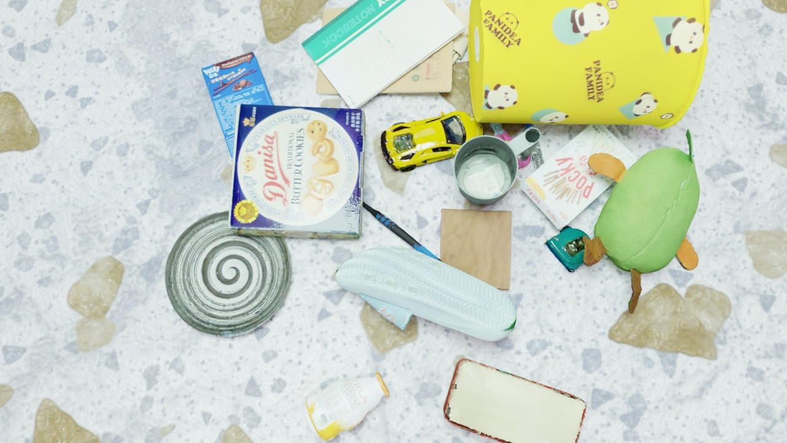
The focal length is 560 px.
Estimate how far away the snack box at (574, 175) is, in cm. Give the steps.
Edge pixels: (540, 210), (618, 139)
Actual size ≈ 15.1 cm
Size in pixels = √((618 - 540)² + (210 - 139)²) = 105 px
Depth = focal length · actual size / size in pixels = 560 · 15.1 / 105 = 80.5 cm
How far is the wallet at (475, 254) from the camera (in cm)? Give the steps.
Edge pixels: (502, 210), (502, 290)
Actual size ≈ 11.2 cm
Size in pixels = 290 - 210 = 80 px
Depth = focal length · actual size / size in pixels = 560 · 11.2 / 80 = 78.4 cm
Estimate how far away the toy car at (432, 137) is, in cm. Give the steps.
Edge pixels: (383, 155), (480, 123)
Actual size ≈ 14.9 cm
Size in pixels = √((480 - 383)² + (155 - 123)²) = 102 px
Depth = focal length · actual size / size in pixels = 560 · 14.9 / 102 = 81.8 cm
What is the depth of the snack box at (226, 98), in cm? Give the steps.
Edge pixels: (203, 67), (232, 155)
Actual size ≈ 14.0 cm
Size in pixels = √((232 - 203)² + (155 - 67)²) = 93 px
Depth = focal length · actual size / size in pixels = 560 · 14.0 / 93 = 84.3 cm
